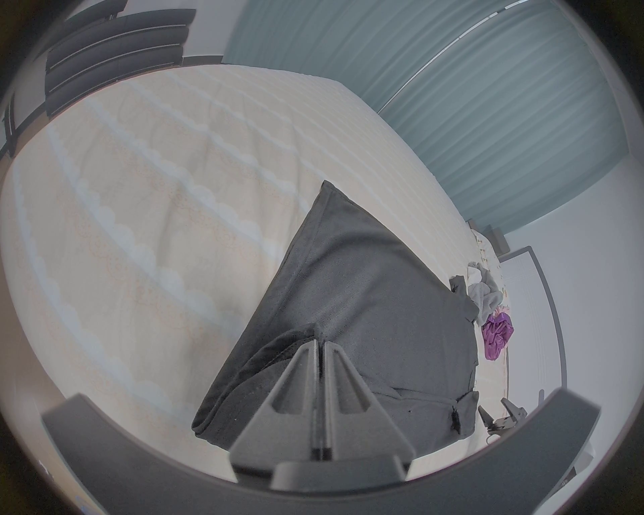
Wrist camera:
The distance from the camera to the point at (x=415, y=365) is 20.7 centimeters.
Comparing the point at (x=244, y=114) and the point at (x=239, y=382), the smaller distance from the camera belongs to the point at (x=239, y=382).
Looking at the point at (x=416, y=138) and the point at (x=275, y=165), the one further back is the point at (x=416, y=138).
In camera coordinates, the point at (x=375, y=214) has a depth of 29.4 centimeters.
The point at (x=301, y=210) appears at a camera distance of 20.1 centimeters.
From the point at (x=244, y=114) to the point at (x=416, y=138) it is 144.6 centimeters.
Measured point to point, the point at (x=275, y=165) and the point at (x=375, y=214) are 18.3 centimeters apart.
